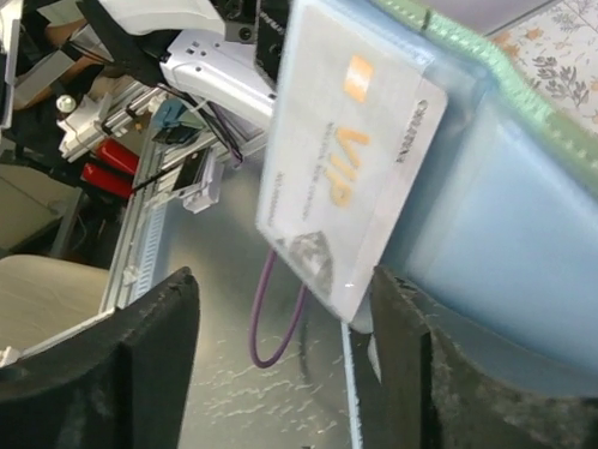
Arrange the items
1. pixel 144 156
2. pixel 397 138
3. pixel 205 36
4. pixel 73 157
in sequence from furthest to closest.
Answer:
pixel 73 157, pixel 144 156, pixel 205 36, pixel 397 138

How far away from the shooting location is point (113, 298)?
867 mm

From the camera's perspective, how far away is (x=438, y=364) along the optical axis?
0.087m

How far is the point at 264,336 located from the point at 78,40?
0.502 m

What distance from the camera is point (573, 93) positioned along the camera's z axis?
0.558 m

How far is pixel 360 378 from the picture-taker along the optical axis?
1.670 ft

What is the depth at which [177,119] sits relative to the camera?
1039mm

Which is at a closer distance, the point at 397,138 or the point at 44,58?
the point at 397,138

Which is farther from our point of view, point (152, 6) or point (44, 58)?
point (44, 58)

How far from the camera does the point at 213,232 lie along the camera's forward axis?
80.4cm

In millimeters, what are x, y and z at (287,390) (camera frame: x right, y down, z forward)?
(-13, 176, 553)

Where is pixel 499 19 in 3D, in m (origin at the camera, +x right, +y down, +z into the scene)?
(0.287, -0.293, 0.737)

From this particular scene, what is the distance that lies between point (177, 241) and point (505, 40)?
0.567 meters

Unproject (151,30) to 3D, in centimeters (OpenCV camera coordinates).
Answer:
(-14.4, -18.9, 49.7)

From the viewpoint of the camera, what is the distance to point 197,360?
66.2 cm

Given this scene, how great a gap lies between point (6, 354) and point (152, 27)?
662 millimetres

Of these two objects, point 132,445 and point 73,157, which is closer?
point 132,445

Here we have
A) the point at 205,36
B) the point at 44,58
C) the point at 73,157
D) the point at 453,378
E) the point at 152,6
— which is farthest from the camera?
the point at 73,157

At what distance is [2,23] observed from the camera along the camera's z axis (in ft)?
2.077

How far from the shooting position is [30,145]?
4.851 feet

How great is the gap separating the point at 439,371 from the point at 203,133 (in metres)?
0.973

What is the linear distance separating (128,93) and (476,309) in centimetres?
136.7

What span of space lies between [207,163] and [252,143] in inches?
3.21
